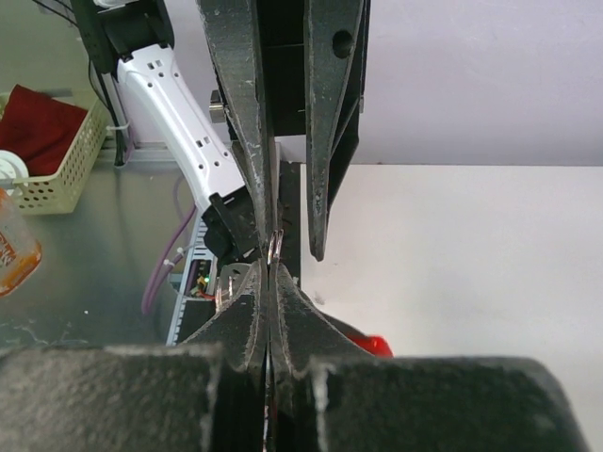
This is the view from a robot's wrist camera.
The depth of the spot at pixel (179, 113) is 44.9cm.
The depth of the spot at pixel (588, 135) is 77.9cm.
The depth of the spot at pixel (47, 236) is 60.2cm.
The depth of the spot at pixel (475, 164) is 82.5cm.
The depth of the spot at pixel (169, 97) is 44.6cm.
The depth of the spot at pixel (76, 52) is 71.1cm.
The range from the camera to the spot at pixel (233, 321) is 9.0cm.
